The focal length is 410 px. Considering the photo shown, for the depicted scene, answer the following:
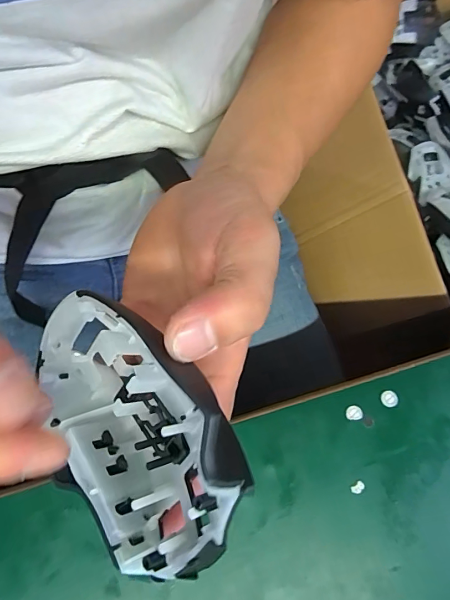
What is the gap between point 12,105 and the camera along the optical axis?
0.242 m

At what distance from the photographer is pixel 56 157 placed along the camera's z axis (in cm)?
24.9

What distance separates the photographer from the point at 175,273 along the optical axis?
21.0 cm

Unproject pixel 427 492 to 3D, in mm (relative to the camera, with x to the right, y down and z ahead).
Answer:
(124, 118, 256)

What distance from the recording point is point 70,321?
0.185 m

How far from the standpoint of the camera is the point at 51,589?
0.230 meters

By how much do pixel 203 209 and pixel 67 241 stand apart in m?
0.179

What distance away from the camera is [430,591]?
0.786 feet

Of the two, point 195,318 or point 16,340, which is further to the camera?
point 16,340

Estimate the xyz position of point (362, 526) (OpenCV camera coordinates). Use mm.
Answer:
(82, 135, 248)

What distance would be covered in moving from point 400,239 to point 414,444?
265mm

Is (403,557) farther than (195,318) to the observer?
Yes

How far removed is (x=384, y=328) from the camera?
0.479 meters

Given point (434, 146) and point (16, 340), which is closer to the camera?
point (16, 340)

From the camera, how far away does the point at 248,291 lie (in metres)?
0.147

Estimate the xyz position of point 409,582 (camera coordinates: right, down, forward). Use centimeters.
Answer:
(10.6, 16.2, 24.0)

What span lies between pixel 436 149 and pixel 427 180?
0.144 feet

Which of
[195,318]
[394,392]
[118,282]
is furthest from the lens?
[118,282]

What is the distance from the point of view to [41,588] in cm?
23.0

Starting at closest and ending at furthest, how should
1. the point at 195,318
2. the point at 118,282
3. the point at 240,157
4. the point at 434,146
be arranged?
the point at 195,318, the point at 240,157, the point at 118,282, the point at 434,146

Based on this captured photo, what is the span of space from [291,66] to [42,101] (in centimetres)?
16.3

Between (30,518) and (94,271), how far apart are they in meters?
0.186

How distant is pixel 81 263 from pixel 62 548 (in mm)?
203
